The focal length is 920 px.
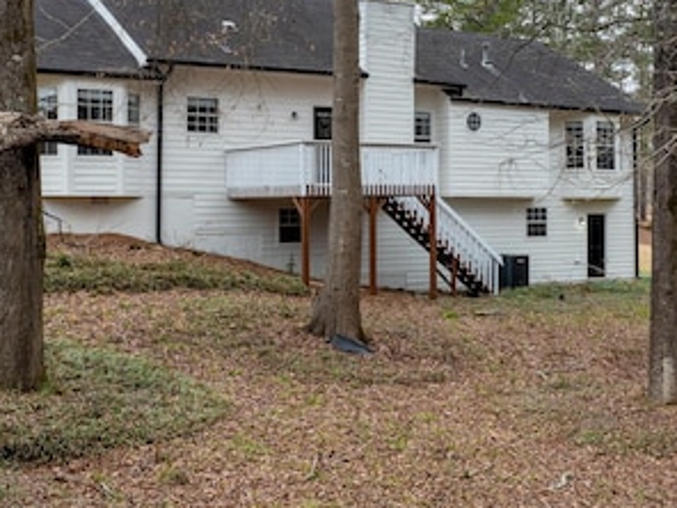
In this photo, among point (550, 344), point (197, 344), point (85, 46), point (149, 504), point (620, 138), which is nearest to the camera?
point (149, 504)

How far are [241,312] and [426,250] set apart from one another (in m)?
8.47

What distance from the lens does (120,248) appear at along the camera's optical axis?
16.4 m

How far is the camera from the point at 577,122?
921 inches

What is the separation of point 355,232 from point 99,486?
6300 mm

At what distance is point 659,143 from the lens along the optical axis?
20.7 feet

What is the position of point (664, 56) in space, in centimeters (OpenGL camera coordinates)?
(278, 169, -765)

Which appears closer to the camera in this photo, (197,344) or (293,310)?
(197,344)

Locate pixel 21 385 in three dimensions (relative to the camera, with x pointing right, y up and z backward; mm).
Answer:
(-2635, -1080, -7765)

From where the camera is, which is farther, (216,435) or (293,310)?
(293,310)

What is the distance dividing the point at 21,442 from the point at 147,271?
25.8ft

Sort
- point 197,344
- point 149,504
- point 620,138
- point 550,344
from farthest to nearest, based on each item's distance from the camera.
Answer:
point 550,344
point 197,344
point 620,138
point 149,504

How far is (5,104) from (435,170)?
38.9 feet

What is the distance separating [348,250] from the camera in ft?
39.1

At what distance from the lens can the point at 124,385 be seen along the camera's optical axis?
8527 mm

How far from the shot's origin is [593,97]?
79.0 ft

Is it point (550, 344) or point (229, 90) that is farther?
point (229, 90)

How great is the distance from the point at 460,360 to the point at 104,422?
5.48m

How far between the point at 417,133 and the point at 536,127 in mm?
3139

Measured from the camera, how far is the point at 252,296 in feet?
46.4

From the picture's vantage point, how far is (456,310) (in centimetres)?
1642

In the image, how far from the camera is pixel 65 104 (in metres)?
16.5

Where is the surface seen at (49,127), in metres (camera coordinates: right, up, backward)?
(-1.90, 0.84, -6.00)
